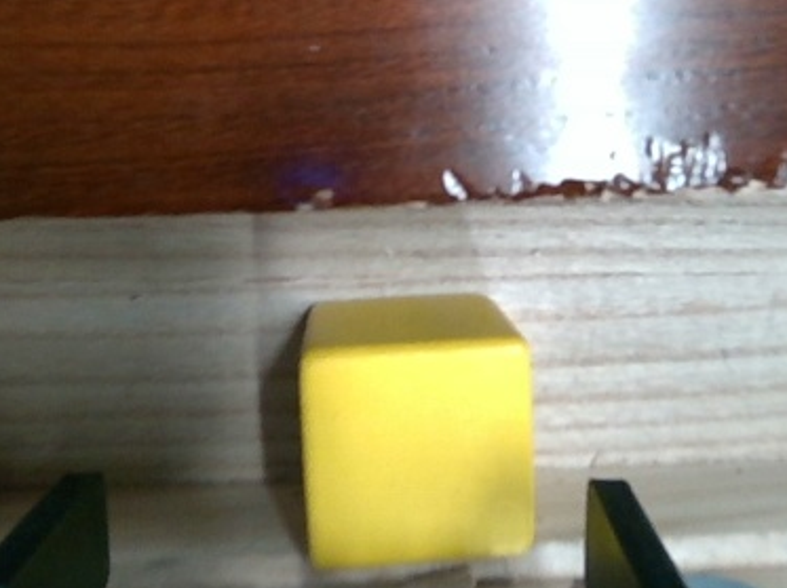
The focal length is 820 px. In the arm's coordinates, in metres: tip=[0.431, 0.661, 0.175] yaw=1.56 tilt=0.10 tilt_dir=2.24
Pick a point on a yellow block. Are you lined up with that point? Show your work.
Yellow block: at (416, 426)
Where the gripper would land: (353, 481)
Error right in the image ≈ 0.014 m
Error up in the image ≈ 0.011 m
Image right, in the arm's axes = (cos(yaw), sin(yaw)) = (cos(1.56), sin(1.56)) = (0.011, 1.000)
Image up, in the arm's axes = (-sin(yaw), cos(yaw)) = (-1.000, 0.011)
Move = error right × image right + error up × image up = 0.014 × (0.011, 1.000) + 0.011 × (-1.000, 0.011) = (-0.011, 0.014) m
New position = tip + move = (0.431, 0.661) + (-0.011, 0.014) = (0.420, 0.675) m
Length of the move = √((-0.011)² + 0.014²) = 0.018 m
Lined up (within 0.02 m)? 0.018 < 0.02, so yes
